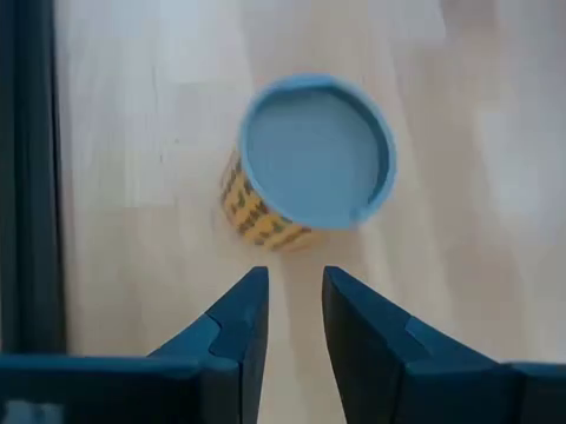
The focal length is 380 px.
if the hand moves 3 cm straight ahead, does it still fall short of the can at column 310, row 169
Yes
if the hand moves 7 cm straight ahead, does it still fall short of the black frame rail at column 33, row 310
No
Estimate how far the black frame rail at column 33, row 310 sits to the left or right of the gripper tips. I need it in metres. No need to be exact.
0.10 m to the left
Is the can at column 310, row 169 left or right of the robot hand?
Right
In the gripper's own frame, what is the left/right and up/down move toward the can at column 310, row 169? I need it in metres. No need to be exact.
0.01 m to the right and 0.02 m up
